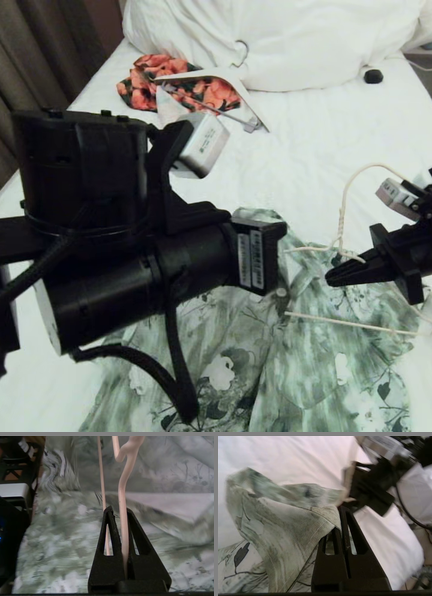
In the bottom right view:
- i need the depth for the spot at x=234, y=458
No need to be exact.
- Around 36 cm.
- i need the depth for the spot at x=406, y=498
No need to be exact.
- Around 99 cm.
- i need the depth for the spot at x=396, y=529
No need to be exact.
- Around 51 cm.
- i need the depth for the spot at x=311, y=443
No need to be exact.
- Around 46 cm.
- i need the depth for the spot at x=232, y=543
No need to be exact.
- Around 31 cm.
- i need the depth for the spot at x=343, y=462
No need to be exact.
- Around 51 cm.
